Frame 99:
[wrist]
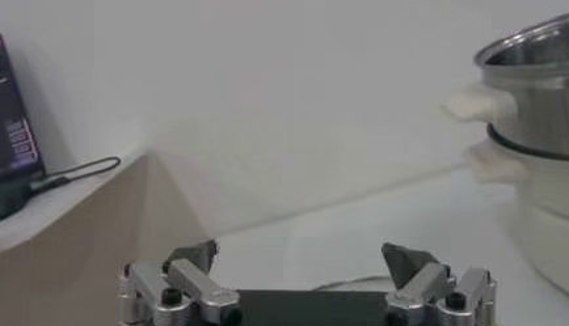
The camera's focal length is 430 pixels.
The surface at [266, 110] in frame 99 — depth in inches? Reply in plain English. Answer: Around 29.2 inches.
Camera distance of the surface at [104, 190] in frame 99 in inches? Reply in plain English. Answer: That's 31.9 inches.
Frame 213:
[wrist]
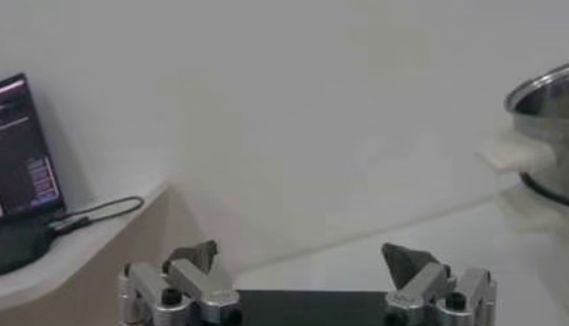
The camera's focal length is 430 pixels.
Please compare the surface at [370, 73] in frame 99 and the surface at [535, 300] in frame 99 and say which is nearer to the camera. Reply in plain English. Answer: It's the surface at [535, 300] in frame 99.
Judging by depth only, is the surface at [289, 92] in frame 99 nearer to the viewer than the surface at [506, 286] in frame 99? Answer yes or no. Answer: no
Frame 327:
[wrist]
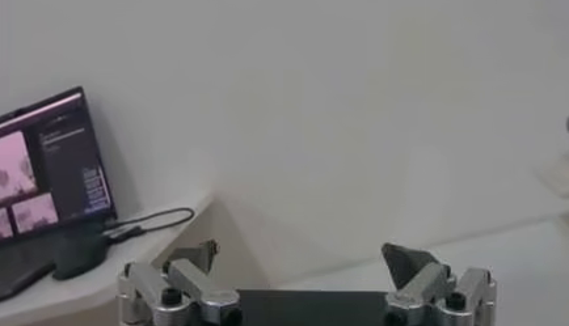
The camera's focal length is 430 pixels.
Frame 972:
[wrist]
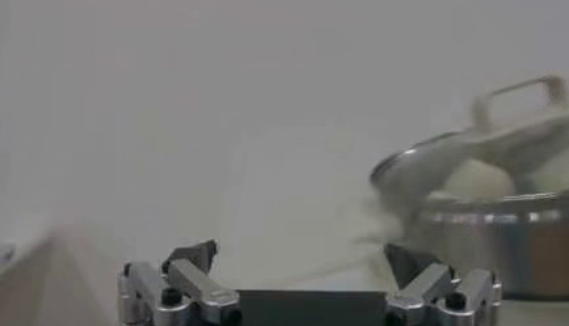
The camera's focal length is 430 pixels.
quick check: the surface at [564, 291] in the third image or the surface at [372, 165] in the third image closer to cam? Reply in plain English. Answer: The surface at [564, 291] in the third image, it seems.
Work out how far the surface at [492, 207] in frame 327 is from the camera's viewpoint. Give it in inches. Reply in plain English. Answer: 28.4 inches.
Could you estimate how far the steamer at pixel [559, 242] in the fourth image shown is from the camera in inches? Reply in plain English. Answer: The camera is 11.1 inches from the steamer at pixel [559, 242] in the fourth image shown.
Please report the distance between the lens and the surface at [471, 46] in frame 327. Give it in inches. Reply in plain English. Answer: Looks like 26.4 inches.
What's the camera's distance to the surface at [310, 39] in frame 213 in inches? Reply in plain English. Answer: The surface at [310, 39] in frame 213 sits about 27.5 inches away.
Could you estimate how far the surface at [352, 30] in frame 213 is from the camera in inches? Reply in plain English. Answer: Roughly 27.1 inches from the viewpoint.
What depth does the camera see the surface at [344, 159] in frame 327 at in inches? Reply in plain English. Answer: The camera is 29.4 inches from the surface at [344, 159] in frame 327.
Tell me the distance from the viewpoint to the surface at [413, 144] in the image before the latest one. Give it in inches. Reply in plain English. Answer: Somewhere near 28.4 inches.
